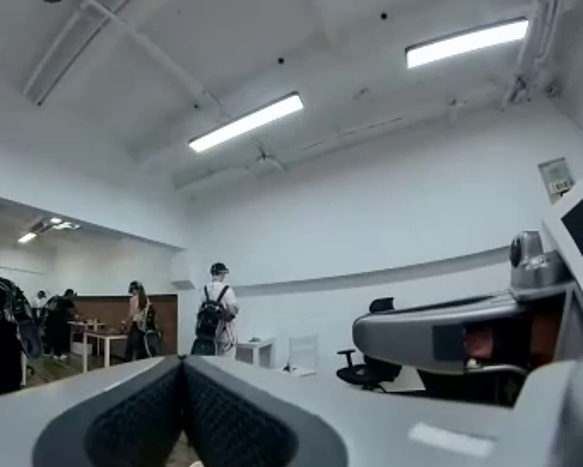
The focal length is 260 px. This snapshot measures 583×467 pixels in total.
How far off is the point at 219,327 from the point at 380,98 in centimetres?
351.6

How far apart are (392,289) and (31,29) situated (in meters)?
5.055

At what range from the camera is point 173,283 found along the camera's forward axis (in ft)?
13.631

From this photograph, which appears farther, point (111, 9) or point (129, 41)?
point (129, 41)

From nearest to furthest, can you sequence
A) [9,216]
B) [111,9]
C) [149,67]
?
[111,9]
[149,67]
[9,216]

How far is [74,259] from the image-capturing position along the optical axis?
495.6 centimetres

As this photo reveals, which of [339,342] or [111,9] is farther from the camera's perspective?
[339,342]

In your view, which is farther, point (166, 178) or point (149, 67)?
point (166, 178)

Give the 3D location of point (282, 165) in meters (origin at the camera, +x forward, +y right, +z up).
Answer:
(4.082, -0.102, 1.064)

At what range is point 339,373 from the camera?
2.888 m

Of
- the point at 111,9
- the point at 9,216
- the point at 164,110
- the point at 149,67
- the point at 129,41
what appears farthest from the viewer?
the point at 9,216

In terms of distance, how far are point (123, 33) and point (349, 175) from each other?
3236mm

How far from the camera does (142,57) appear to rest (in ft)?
6.773

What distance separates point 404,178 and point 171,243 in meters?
3.537

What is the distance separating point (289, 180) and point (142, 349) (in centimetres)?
362.0

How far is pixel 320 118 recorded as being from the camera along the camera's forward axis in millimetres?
3545

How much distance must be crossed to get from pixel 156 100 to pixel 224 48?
3.513 ft

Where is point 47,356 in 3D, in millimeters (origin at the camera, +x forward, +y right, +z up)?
(3485, -4897, -2798)

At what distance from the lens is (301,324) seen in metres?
3.665

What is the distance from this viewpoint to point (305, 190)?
3.938 m

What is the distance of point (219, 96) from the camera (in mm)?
2858

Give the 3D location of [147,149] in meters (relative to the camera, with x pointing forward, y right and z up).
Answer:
(3.279, -2.025, 1.281)

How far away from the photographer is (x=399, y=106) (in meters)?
3.384
